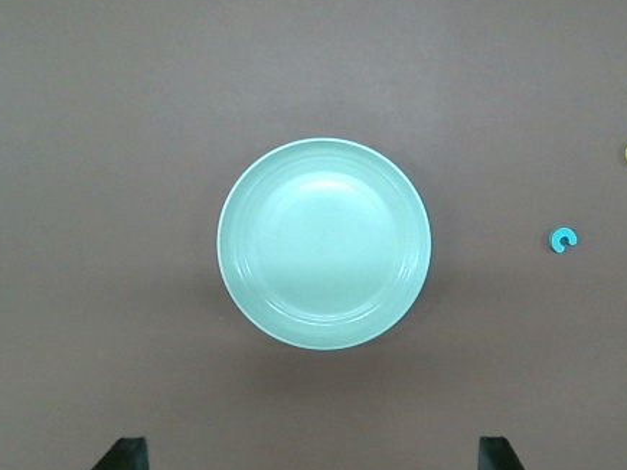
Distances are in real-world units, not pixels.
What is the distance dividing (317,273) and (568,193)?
255 millimetres

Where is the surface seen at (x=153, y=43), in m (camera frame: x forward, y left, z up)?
(0.532, 0.149, 0.179)

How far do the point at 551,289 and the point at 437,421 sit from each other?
0.175 m

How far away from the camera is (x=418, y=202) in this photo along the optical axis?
50.9cm

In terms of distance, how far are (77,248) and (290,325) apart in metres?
0.221

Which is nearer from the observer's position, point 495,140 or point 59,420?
point 495,140

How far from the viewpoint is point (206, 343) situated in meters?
0.559

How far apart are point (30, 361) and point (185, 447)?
175 millimetres

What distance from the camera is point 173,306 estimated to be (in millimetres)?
557

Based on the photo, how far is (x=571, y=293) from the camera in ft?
1.756

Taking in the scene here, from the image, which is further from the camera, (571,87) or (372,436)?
(372,436)

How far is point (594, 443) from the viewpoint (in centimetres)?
54.9

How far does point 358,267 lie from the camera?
0.538 metres

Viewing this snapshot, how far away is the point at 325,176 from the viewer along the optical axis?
1.735ft

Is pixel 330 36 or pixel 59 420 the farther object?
pixel 59 420

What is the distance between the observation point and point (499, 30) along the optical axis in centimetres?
51.4

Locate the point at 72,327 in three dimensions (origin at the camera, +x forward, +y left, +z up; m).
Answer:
(0.565, 0.236, -0.092)

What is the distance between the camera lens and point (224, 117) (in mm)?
536

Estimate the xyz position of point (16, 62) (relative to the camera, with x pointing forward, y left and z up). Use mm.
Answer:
(540, 277, 162)

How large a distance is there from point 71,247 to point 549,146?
47.3 centimetres

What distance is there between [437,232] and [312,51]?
20.9 cm
